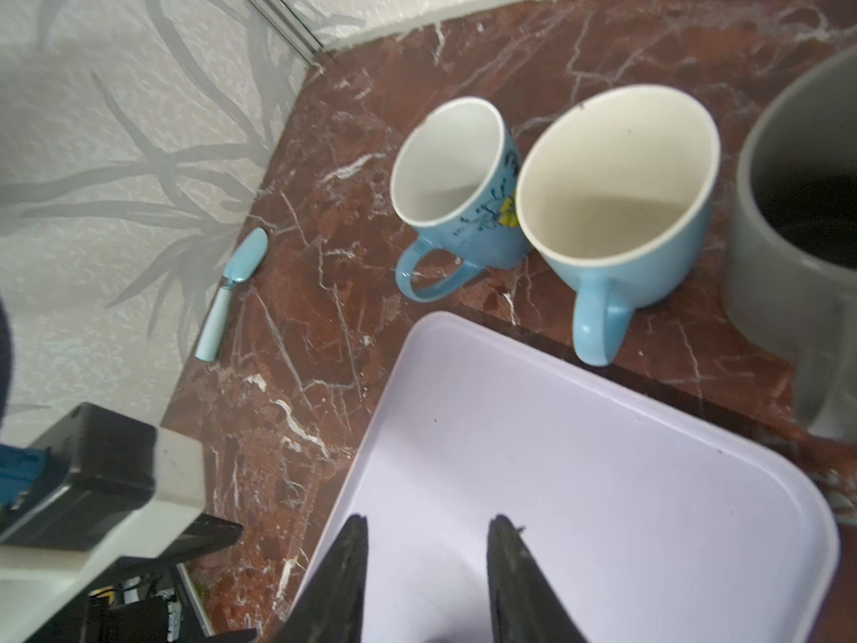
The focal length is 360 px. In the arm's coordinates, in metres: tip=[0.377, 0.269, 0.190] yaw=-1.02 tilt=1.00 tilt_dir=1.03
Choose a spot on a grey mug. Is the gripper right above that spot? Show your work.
Grey mug: pixel (840, 304)
Where the gripper would land: (579, 498)
Offset right in the picture ≈ 0.112 m
Offset up in the picture ≈ 0.059 m
Picture right, in the arm's axes = (cos(yaw), sin(yaw)) = (cos(-1.02), sin(-1.02)) = (0.523, -0.852)
Picture up, in the arm's axes = (-sin(yaw), cos(yaw)) = (0.852, 0.523)
Move = offset right × picture right + offset up × picture up = 0.112 × (0.523, -0.852) + 0.059 × (0.852, 0.523) = (0.109, -0.065) m
Target = tip + move = (0.377, 0.269) + (0.109, -0.065) = (0.486, 0.204) m
Distance to move = √(0.109² + (-0.065)²) = 0.127 m
Lined up (within 0.02 m)? 0.127 ≥ 0.02, so no
